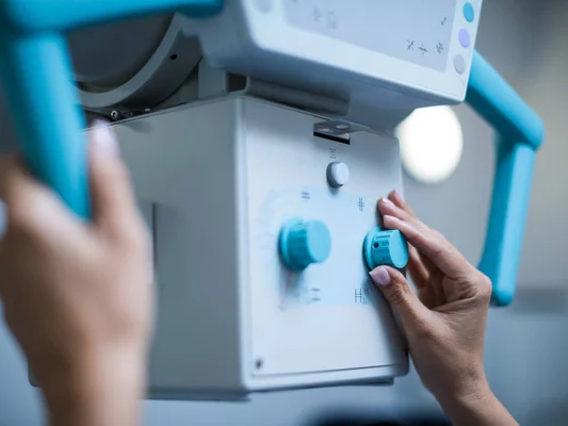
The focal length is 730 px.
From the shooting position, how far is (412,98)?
2.00 feet

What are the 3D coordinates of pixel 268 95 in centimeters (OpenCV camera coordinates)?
(-1, -9, 55)

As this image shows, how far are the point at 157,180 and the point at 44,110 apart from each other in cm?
14

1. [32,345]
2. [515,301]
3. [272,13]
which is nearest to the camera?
[32,345]

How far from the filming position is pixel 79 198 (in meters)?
0.41

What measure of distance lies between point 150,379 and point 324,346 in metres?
0.13

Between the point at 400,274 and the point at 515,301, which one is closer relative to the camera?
the point at 400,274

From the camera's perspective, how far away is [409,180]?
47.5 inches

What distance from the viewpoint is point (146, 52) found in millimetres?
576

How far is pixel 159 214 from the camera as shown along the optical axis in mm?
539

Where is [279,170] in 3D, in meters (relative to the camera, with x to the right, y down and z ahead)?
(0.00, -0.03, 0.53)

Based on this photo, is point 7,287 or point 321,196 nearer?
point 7,287

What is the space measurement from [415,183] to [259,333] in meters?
0.77

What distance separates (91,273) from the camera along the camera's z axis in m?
0.38

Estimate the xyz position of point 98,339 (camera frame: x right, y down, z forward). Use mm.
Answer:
(-96, 65, 377)

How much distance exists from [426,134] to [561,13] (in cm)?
51

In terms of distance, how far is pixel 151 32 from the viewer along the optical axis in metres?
0.56

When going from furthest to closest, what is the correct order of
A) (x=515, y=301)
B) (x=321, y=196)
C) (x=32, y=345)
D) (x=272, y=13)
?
1. (x=515, y=301)
2. (x=321, y=196)
3. (x=272, y=13)
4. (x=32, y=345)

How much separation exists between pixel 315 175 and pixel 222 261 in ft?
0.38

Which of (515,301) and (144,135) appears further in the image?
(515,301)

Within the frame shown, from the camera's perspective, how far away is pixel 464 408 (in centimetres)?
75

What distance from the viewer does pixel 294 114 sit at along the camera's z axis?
56 centimetres

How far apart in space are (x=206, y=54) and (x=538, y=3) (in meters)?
1.16
